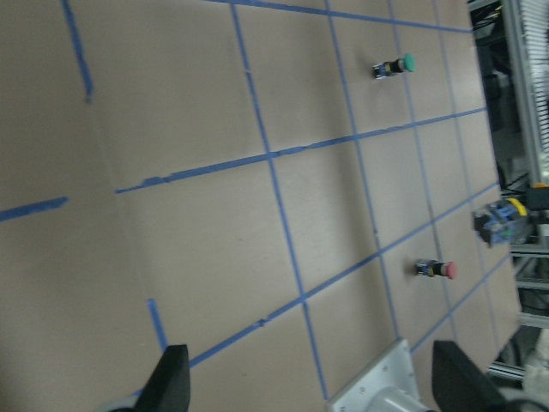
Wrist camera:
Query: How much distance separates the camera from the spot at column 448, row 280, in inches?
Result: I'd estimate 39.9 in.
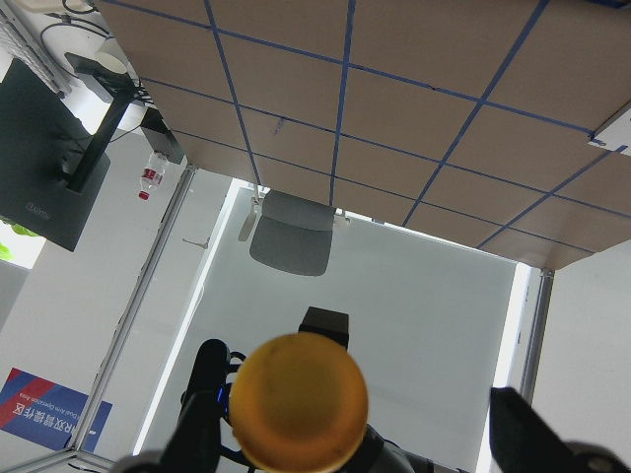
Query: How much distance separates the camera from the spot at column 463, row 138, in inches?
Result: I'd estimate 35.1 in.
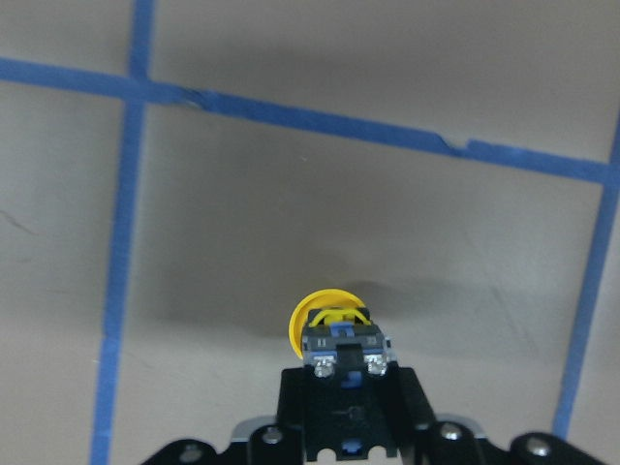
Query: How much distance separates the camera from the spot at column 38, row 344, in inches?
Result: I'd estimate 8.1 in.
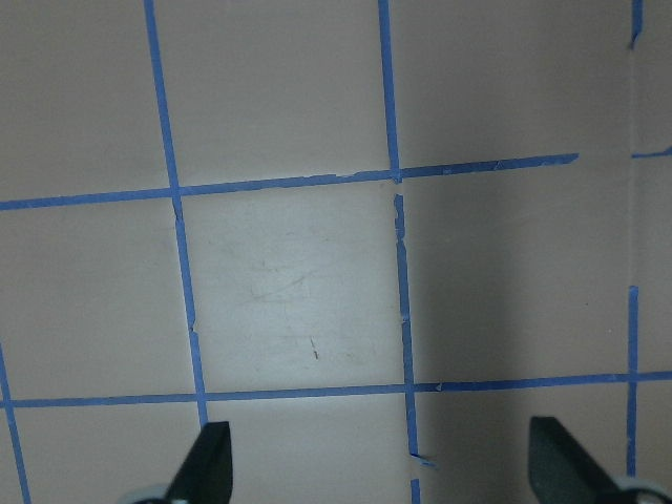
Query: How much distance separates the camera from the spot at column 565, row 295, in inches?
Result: I'd estimate 20.5 in.
